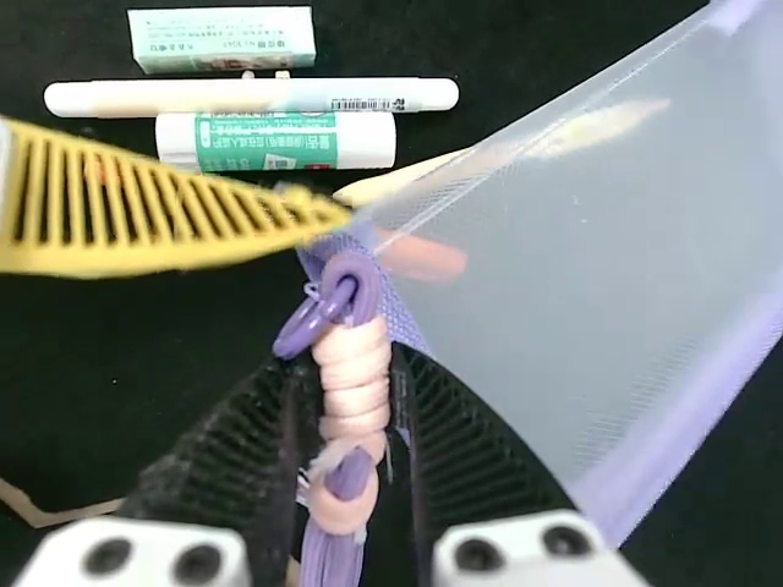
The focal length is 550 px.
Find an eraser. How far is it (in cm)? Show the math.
Position in the image: (222, 37)
Edge pixels: (131, 43), (313, 36)
Span in pixels = sqrt((313 - 131)^2 + (43 - 36)^2) = 182 px
Real span: about 6.2 cm
Depth = focal length * real span / span in pixels = 550 * 6.2 / 182 = 18.7 cm
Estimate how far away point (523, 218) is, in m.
0.18
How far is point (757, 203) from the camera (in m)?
0.20
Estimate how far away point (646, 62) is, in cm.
22.4
